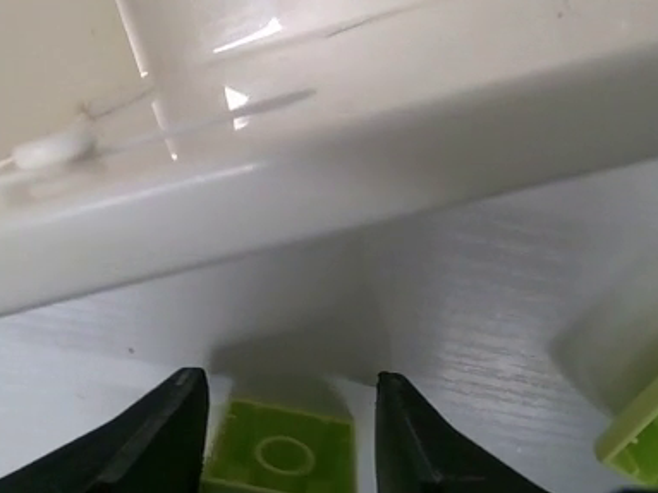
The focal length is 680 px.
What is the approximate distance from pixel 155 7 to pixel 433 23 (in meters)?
0.051

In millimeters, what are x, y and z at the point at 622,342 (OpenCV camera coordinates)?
(64, 21, 148)

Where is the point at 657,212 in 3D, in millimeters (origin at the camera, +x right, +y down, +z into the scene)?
(66, -7, 139)

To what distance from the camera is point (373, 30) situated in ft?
0.417

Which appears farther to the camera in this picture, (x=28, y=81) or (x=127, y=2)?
(x=127, y=2)

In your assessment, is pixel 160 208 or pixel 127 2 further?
pixel 127 2

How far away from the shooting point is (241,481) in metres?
0.129

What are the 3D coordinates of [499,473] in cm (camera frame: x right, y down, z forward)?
(2.3, 3.0, 8.7)

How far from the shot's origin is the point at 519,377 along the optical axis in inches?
5.97

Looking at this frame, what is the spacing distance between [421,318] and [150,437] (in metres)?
0.070

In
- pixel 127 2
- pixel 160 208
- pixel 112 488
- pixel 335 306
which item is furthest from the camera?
pixel 335 306

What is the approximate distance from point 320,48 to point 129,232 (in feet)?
0.297

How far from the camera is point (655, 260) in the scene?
14.2 centimetres

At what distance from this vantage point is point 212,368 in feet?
0.506

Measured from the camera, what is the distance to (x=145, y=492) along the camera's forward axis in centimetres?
9.0

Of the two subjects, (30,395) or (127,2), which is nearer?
(127,2)

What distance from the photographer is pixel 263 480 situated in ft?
0.429

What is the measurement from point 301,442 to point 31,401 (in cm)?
6.9

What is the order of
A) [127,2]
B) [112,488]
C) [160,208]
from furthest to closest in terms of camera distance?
[127,2]
[112,488]
[160,208]

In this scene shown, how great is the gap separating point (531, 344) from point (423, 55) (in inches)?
2.61

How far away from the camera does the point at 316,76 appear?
12.8cm

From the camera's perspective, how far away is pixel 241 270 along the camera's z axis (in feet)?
0.480

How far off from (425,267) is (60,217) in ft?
0.349
